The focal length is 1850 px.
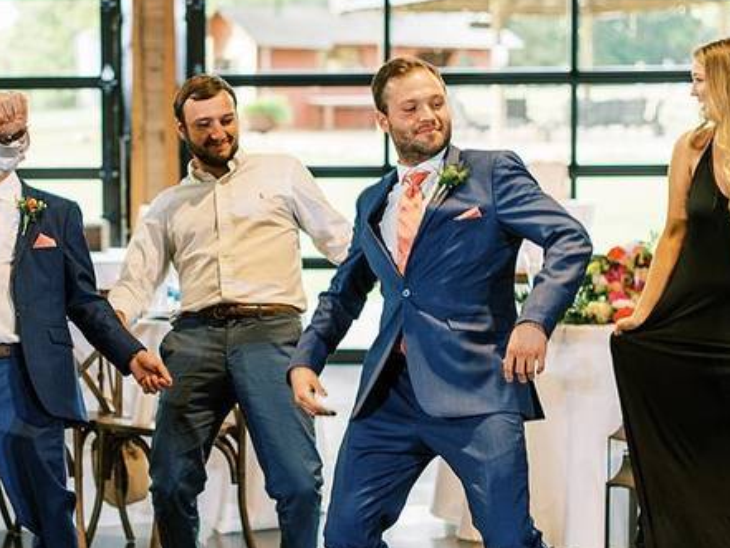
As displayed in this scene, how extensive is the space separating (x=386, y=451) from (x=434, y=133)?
2.65ft

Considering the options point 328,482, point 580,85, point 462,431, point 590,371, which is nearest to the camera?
point 462,431

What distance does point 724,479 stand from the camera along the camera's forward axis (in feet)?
18.1

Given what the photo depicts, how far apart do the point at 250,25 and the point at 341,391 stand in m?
2.83

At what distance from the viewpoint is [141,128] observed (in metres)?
12.4

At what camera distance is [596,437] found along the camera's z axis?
6.62 m

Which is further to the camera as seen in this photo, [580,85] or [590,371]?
[580,85]

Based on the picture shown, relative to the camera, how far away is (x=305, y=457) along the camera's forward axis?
552 centimetres

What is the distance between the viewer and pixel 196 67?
12411mm

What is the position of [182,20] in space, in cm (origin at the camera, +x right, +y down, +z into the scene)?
(-121, -169, 1232)

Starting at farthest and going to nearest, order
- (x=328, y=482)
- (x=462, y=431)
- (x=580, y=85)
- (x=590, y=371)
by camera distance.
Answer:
(x=580, y=85) > (x=328, y=482) > (x=590, y=371) > (x=462, y=431)

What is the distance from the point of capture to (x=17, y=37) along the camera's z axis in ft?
41.4

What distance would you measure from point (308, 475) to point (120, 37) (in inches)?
290

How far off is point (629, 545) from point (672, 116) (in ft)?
21.1

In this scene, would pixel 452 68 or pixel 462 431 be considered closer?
pixel 462 431

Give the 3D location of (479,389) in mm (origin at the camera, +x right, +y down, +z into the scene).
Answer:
(277, 282, 4517)

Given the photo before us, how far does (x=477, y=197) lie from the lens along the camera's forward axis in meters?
4.56

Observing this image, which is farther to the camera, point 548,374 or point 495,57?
point 495,57

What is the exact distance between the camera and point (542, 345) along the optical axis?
4.33m

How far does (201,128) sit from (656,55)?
23.9ft

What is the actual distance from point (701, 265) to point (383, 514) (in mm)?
1360

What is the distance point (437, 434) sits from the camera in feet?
15.1

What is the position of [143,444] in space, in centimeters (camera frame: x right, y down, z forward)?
(-78, 60, 642)
